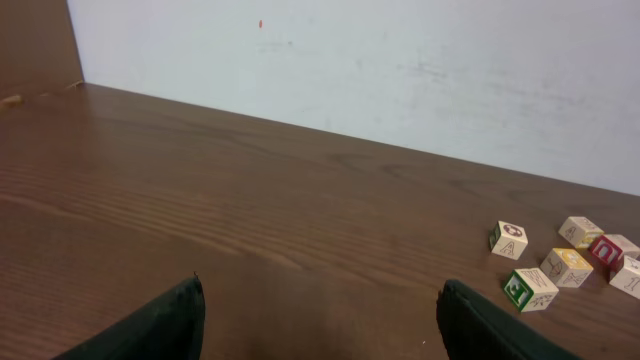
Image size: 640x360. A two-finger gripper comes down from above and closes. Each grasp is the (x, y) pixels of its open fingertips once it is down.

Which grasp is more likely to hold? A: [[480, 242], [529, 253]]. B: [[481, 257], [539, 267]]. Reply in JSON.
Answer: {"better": "A", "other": "slips"}

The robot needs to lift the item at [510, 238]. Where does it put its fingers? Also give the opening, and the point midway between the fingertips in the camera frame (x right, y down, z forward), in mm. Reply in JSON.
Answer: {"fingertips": [[482, 239], [525, 252]], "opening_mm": 51, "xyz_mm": [219, 80, 391]}

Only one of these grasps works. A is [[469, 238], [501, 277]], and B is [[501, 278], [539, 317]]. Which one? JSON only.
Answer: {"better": "B", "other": "misses"}

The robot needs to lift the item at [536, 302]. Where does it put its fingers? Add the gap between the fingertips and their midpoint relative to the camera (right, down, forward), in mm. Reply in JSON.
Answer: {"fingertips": [[501, 273], [542, 322]], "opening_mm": 60, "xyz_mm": [200, 117, 326]}

